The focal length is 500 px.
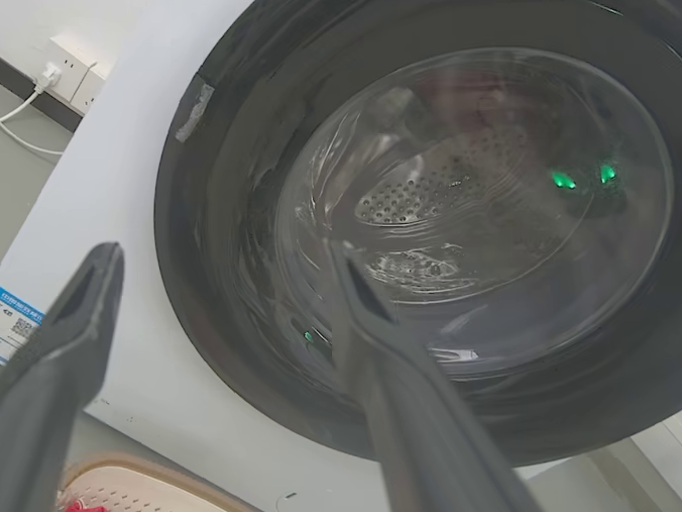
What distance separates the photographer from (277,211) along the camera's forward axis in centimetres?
44.6

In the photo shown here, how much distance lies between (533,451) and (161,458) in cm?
44.6

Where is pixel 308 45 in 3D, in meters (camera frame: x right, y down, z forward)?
(-0.022, -0.149, 0.345)

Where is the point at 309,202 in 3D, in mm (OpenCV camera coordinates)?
(-31, -52, 479)

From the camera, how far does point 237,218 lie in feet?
1.380

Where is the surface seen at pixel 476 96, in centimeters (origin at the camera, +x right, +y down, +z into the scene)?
(10.8, -13.0, 42.4)

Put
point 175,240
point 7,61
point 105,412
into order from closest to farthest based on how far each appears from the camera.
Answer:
1. point 175,240
2. point 105,412
3. point 7,61

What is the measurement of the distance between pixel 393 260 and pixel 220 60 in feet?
0.902

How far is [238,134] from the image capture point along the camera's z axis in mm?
376

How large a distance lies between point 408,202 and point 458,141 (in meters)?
0.073

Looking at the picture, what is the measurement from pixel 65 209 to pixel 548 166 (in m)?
0.437

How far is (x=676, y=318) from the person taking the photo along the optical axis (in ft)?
1.567

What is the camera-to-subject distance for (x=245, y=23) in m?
0.328

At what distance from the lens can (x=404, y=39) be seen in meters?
0.358

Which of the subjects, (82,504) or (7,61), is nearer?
(82,504)

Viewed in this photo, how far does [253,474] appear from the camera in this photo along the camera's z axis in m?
0.658

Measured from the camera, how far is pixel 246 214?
423mm

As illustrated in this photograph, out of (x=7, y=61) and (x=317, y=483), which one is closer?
(x=317, y=483)

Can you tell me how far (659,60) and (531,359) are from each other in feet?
0.910

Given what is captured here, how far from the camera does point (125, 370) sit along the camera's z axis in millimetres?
548

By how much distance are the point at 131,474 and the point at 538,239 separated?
17.70 inches

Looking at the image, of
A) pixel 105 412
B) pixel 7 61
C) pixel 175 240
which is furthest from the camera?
pixel 7 61
